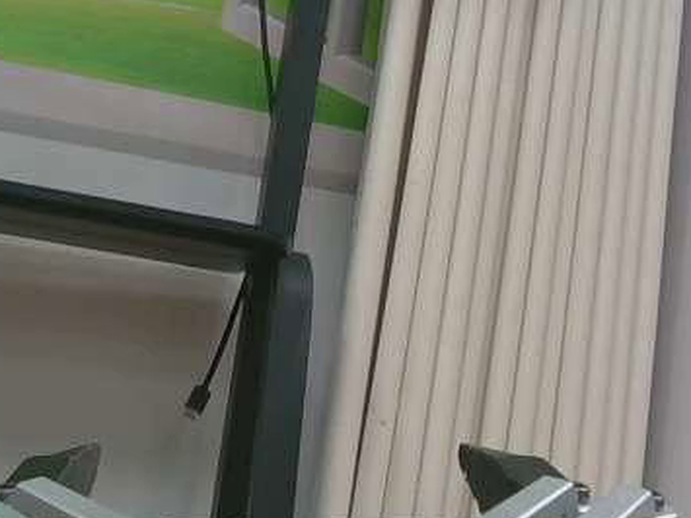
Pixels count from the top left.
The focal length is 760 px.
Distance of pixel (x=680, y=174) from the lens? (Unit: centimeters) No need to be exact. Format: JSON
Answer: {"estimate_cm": 97}
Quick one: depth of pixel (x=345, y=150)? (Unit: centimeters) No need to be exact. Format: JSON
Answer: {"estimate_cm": 99}
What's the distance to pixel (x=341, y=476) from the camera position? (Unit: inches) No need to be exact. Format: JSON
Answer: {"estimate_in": 32}
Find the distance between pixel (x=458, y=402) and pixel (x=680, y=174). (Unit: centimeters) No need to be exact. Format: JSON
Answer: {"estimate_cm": 39}
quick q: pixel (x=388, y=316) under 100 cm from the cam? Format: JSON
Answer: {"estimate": true}
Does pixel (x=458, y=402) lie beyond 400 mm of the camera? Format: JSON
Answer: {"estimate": true}
